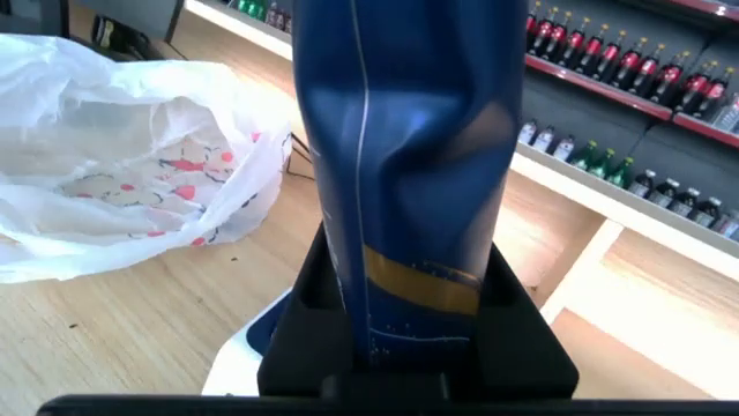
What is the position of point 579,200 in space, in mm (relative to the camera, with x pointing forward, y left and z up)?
(404, -229, 9)

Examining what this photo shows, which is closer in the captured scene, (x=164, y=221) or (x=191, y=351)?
(x=191, y=351)

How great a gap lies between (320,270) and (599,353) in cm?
49.2

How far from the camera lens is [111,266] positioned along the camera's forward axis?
247 mm

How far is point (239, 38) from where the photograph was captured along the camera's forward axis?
0.708 metres

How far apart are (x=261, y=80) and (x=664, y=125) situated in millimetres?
1655

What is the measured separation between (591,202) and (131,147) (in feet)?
1.771

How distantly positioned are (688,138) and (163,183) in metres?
1.900

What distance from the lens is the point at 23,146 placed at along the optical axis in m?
0.376

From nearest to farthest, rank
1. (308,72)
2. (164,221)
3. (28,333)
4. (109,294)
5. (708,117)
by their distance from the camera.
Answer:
1. (308,72)
2. (28,333)
3. (109,294)
4. (164,221)
5. (708,117)

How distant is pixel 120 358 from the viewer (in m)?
0.251

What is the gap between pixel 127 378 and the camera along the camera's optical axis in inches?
9.52

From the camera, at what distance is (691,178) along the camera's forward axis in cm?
154.9

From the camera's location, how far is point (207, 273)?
34.7 centimetres

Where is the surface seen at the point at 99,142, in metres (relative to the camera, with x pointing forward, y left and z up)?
(0.436, 0.305, 0.076)

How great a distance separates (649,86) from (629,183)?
15.00 inches

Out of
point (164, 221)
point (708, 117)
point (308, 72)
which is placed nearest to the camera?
point (308, 72)

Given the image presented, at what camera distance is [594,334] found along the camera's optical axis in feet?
1.574

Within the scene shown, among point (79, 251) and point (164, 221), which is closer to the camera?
point (79, 251)

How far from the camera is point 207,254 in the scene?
368 mm

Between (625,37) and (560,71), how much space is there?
25.0 cm

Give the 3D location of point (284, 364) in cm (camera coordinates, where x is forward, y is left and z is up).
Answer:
(6.8, 1.4, -2.8)
